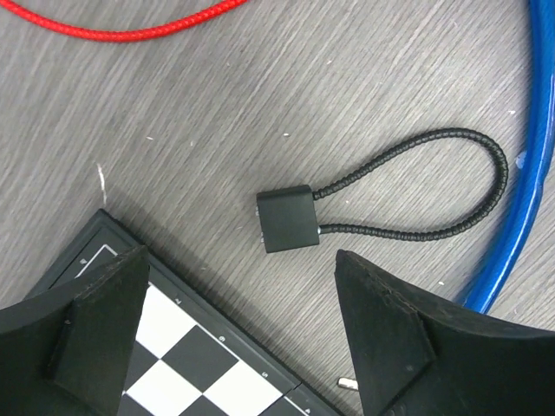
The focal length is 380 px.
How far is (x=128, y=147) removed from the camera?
21.4cm

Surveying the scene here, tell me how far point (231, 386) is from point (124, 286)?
0.475ft

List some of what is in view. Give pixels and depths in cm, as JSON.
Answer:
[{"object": "chessboard", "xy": [183, 347], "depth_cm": 22.4}, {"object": "lock", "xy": [288, 218], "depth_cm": 20.7}]

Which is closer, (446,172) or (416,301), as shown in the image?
(416,301)

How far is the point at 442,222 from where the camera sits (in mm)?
227

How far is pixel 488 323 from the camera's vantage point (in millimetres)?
76

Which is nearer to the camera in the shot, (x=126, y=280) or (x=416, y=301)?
(x=416, y=301)

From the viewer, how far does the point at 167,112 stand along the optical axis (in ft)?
0.686

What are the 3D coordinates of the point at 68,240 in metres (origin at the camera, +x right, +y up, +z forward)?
(-0.133, -0.021, 0.228)

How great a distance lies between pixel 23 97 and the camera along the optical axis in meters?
0.206

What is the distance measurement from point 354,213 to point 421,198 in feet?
0.127

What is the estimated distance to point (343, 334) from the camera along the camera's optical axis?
0.245 m

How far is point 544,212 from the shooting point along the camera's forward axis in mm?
226

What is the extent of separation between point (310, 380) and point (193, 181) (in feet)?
0.505

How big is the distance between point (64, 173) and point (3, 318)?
168 mm

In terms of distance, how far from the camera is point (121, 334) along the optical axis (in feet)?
0.376

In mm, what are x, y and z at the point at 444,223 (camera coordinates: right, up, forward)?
(97, -9, 227)
